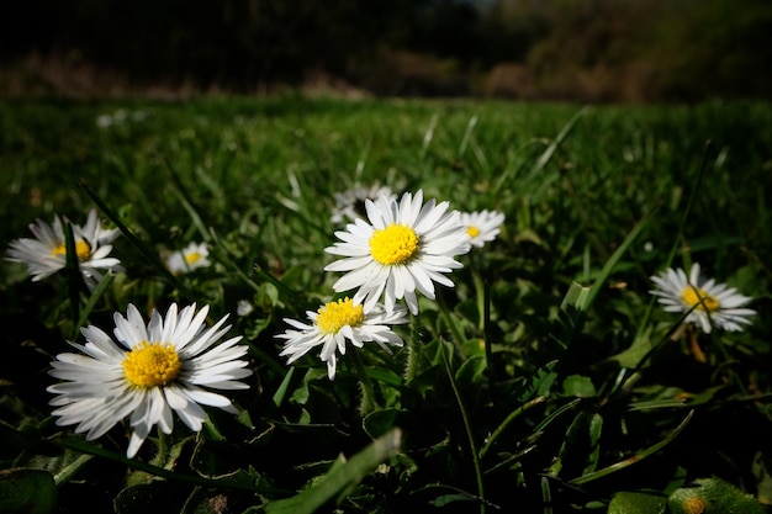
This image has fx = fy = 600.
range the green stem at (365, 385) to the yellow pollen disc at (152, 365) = 1.2 inches.
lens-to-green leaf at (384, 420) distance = 3.3 inches.
